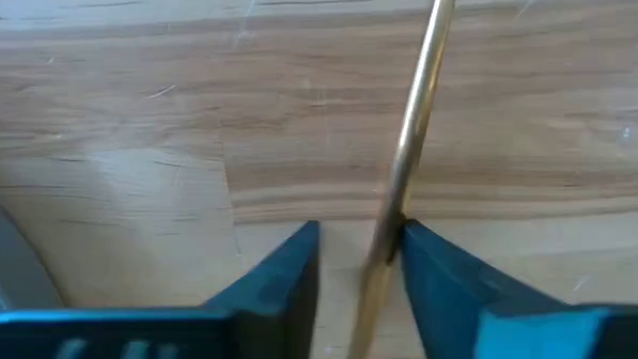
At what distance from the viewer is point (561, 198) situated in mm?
99

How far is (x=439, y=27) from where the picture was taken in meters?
0.087

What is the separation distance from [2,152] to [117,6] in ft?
0.152

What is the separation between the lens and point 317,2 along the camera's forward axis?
85mm

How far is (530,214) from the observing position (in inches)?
3.93

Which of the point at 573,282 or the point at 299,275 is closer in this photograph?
the point at 299,275

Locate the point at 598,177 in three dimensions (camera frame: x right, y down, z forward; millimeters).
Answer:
(82, 0, 98)

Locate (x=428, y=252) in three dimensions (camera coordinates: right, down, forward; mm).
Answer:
(26, 17, 82)

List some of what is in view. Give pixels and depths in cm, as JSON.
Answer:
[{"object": "spoon", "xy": [410, 143], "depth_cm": 9.4}]

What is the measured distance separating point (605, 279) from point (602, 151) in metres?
0.042

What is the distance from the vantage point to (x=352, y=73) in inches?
3.51

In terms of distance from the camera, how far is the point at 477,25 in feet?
0.285

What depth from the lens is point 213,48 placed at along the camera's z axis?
0.284ft

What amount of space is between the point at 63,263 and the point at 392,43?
0.349 ft

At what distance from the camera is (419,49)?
0.088 meters

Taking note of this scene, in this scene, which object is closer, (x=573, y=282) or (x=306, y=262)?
(x=306, y=262)

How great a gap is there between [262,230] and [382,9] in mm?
65
